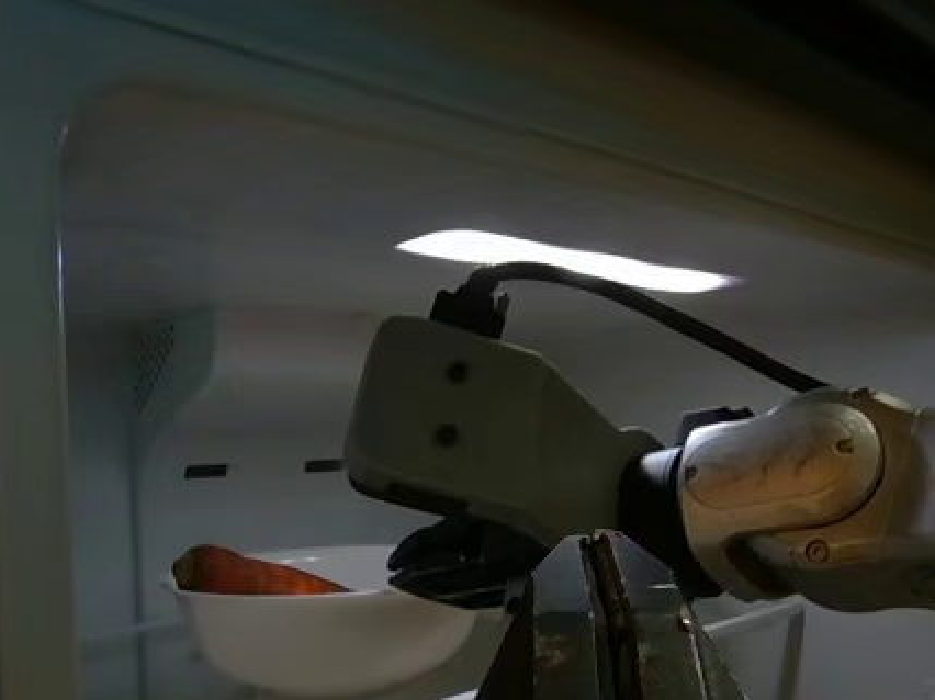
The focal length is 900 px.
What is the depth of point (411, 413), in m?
0.220
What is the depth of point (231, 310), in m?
0.471
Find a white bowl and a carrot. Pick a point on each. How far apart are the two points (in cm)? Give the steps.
White bowl: at (361, 641), depth ≈ 36.6 cm
Carrot: at (209, 567), depth ≈ 37.9 cm
Difference in the image plane ≈ 7.3 cm
Depth difference = 37.9 - 36.6 = 1.3 cm
Straight-line distance = sqrt(difference in the image plane^2 + depth difference^2) = sqrt(7.3^2 + 1.3^2) = 7.4 cm
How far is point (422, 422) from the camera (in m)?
0.219
